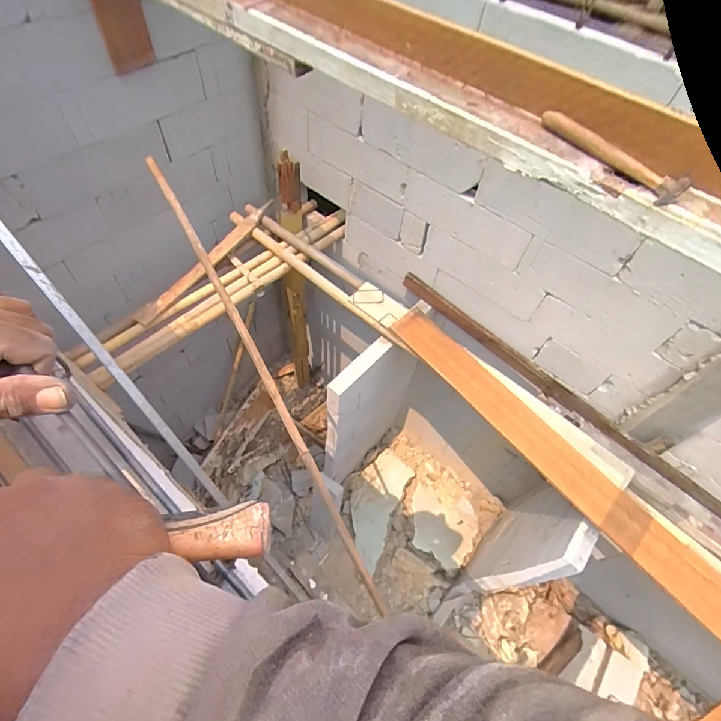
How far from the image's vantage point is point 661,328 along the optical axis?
5.090ft

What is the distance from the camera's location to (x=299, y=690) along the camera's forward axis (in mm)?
125

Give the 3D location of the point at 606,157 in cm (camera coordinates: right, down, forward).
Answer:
(47.8, -39.4, 81.1)

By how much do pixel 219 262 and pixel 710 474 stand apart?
249.5 centimetres

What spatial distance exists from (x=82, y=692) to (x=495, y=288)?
2019mm

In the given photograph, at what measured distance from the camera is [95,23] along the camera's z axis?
1235mm

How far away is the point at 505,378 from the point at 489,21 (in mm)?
1432

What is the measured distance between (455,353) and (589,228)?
2.296ft

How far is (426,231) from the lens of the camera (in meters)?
2.04

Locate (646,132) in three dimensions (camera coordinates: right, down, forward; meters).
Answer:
(0.546, -0.436, 0.798)

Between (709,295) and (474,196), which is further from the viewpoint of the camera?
(474,196)

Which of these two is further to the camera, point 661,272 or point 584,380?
point 584,380

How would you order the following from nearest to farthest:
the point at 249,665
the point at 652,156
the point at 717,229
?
the point at 249,665 < the point at 717,229 < the point at 652,156

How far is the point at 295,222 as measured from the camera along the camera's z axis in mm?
2434

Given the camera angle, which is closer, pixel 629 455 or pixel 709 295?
pixel 709 295

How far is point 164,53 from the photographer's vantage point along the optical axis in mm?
1620

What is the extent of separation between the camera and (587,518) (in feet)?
5.24

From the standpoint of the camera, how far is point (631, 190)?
2.515 feet

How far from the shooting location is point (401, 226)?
2111mm

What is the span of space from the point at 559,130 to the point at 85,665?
3.447 feet

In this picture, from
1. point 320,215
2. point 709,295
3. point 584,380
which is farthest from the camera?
point 320,215

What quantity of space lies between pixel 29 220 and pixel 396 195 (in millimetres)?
1554

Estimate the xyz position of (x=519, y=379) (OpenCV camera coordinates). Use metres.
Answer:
(0.779, 0.093, 2.048)
